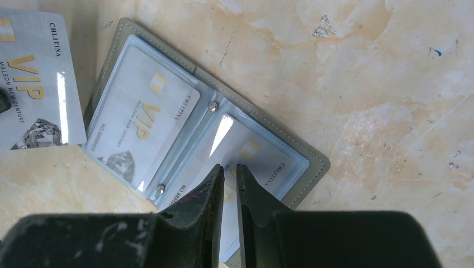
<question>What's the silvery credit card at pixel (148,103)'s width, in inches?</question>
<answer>2.3 in</answer>
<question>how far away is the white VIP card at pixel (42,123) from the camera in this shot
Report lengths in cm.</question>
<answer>15.4 cm</answer>
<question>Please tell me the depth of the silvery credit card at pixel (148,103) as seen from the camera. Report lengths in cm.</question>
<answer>15.7 cm</answer>
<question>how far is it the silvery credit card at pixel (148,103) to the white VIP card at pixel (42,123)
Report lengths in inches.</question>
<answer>2.7 in</answer>
